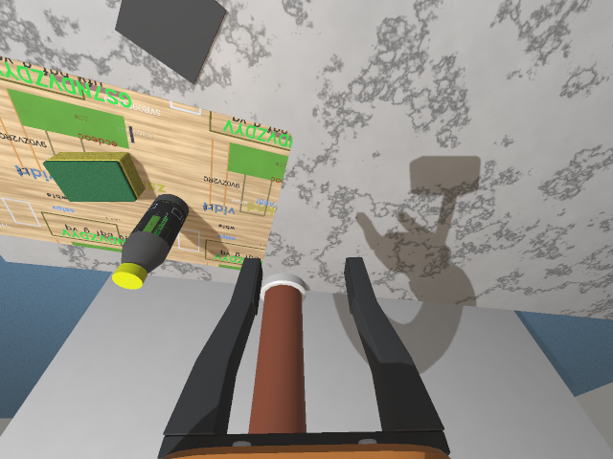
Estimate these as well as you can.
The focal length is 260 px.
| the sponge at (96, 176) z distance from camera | 31.6 centimetres. |
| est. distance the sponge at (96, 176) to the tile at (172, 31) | 19.0 centimetres. |
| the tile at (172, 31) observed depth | 24.9 centimetres. |
